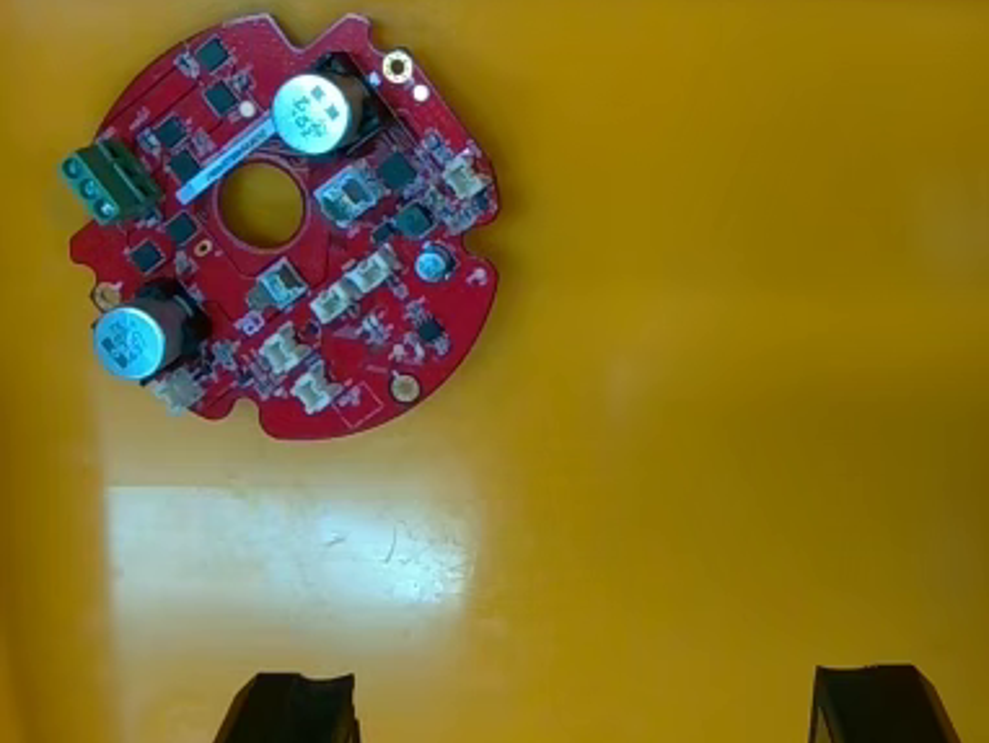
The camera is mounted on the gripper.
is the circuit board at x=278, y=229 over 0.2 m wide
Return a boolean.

False

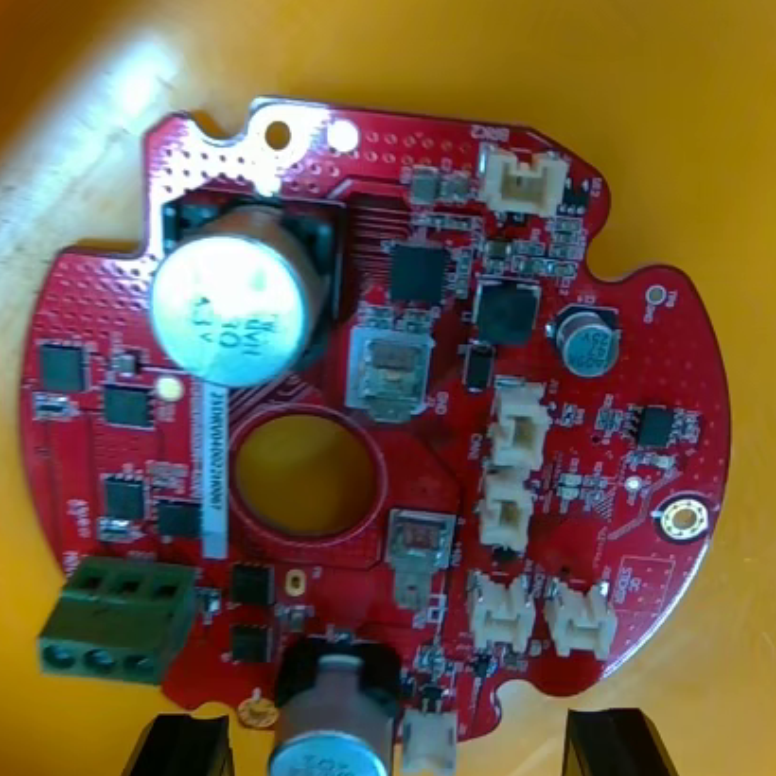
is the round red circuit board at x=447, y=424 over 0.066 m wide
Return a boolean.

True

